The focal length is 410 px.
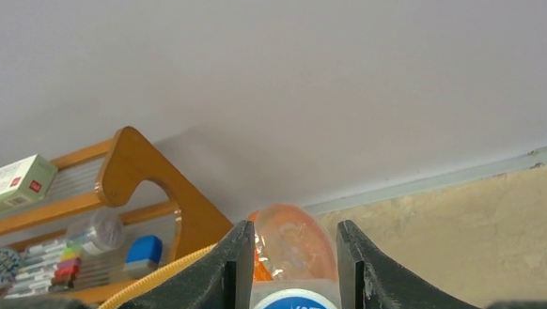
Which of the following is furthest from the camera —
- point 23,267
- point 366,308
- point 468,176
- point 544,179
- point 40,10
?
point 23,267

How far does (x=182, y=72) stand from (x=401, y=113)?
286mm

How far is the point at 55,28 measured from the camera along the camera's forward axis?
1.567 feet

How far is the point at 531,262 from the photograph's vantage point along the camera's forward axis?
471 millimetres

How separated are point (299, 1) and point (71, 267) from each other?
48.8cm

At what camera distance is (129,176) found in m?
0.47

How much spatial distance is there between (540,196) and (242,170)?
427 mm

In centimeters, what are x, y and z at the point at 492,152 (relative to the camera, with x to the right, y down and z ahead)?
(32.8, -0.3, 58.4)

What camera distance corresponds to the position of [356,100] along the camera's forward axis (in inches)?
20.78

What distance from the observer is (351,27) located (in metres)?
0.46

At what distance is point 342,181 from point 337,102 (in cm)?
16.3

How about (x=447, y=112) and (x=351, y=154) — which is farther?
(x=351, y=154)

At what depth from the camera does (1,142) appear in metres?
0.62

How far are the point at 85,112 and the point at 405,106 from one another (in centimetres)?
42.7

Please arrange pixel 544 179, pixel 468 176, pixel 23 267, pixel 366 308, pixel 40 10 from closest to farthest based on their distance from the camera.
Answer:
pixel 366 308 → pixel 40 10 → pixel 544 179 → pixel 468 176 → pixel 23 267

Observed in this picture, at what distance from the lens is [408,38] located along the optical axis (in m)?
0.46

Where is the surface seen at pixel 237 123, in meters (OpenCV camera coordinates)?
(-0.048, -0.041, 0.565)

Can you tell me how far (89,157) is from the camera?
51.8 cm

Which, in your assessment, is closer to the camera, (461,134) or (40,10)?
(40,10)

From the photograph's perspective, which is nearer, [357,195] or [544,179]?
[544,179]

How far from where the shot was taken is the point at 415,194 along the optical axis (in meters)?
0.61

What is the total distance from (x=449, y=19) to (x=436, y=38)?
0.02 meters

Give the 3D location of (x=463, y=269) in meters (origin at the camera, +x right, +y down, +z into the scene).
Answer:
(0.249, 0.150, 0.504)
